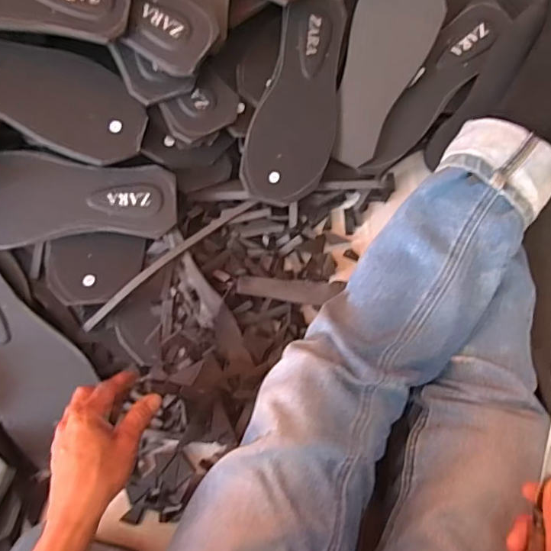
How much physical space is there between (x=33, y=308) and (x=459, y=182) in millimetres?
468

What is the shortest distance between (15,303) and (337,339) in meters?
0.351

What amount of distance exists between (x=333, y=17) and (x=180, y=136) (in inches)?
9.11

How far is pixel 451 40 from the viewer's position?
0.585 m

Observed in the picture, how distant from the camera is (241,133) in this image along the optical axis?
586 millimetres

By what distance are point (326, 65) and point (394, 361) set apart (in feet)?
1.187

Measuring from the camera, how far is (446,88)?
59.4 cm

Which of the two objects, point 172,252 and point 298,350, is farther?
point 172,252

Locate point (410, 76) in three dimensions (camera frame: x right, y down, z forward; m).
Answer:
(0.163, -0.239, 0.580)

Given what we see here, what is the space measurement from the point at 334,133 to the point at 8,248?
0.387 m

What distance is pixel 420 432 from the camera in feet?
1.415

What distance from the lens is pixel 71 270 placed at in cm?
56.4

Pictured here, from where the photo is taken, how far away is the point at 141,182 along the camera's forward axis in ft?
1.862

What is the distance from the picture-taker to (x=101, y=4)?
0.506 meters

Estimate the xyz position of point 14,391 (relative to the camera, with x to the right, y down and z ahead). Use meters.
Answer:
(-0.273, 0.121, 0.545)

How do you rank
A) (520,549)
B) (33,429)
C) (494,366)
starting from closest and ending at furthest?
(520,549), (494,366), (33,429)

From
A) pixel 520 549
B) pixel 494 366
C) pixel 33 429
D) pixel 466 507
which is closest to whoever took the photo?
pixel 520 549

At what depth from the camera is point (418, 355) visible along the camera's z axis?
0.438m

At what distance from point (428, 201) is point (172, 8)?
12.96 inches

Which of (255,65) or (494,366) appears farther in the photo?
(255,65)

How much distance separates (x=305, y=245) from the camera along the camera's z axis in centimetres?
61.0

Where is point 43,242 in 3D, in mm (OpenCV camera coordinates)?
(-255, -38, 567)

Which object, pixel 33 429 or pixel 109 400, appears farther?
pixel 33 429
